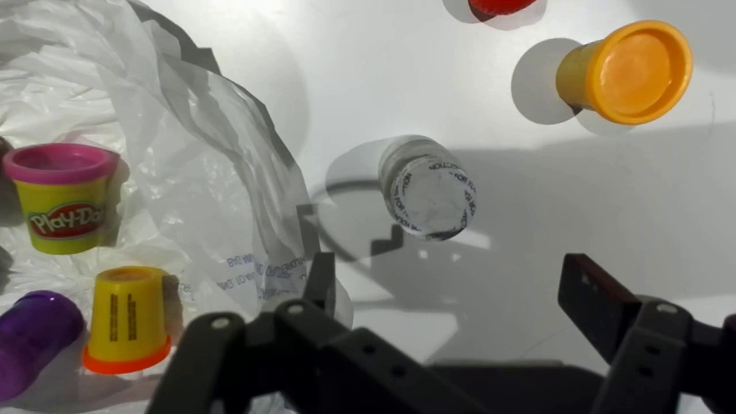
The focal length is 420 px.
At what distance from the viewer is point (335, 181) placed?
0.924 feet

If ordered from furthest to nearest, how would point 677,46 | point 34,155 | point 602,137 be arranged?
point 602,137 > point 34,155 > point 677,46

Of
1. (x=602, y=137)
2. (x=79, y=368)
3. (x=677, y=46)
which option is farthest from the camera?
(x=79, y=368)

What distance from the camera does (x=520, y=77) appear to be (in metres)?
0.27

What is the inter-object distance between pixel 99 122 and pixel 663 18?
0.35 meters

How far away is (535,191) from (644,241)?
0.296 ft

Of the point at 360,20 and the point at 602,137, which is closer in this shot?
the point at 360,20

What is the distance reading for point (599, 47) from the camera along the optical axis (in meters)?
0.21

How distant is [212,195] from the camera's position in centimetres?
24.6

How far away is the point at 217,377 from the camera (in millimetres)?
89

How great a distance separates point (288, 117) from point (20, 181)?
0.15m

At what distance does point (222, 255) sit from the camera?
25.6 cm

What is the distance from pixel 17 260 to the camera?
11.20 inches

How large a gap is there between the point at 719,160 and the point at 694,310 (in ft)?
0.38

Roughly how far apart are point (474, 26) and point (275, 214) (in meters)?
0.17

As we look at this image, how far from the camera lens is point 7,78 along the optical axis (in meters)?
0.25

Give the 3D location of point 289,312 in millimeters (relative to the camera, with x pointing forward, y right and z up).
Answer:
(113, -21, -28)

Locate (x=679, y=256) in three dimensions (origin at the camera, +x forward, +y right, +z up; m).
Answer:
(0.303, 0.223, -0.034)

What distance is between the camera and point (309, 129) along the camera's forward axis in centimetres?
27.1

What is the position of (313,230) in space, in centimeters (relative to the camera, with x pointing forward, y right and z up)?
(29.1, -3.9, -1.5)

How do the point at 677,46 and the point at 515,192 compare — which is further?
the point at 515,192

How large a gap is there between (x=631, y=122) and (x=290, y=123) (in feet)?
0.64

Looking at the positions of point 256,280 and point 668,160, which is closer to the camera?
point 256,280
